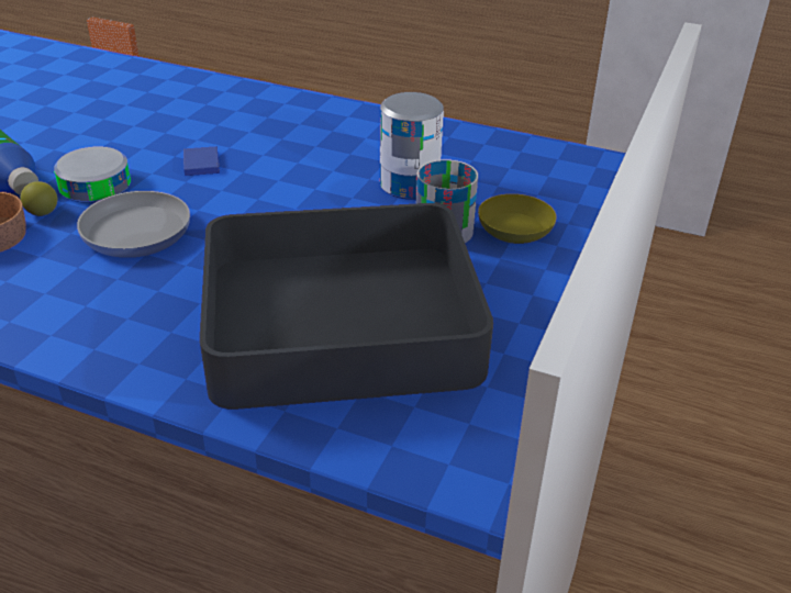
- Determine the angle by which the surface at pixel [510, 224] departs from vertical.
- 90°.
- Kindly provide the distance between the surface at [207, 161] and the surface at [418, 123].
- 288 millimetres.
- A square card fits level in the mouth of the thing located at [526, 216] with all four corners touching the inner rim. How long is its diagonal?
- 87 millimetres.
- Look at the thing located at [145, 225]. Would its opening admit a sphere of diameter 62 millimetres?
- Yes.
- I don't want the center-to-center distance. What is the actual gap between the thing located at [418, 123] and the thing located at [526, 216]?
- 74 millimetres.
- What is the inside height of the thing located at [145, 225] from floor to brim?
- 16 millimetres.
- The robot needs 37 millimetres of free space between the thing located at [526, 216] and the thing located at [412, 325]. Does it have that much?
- Yes.
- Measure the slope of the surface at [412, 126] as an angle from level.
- 90°.
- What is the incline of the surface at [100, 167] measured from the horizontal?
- 0°.
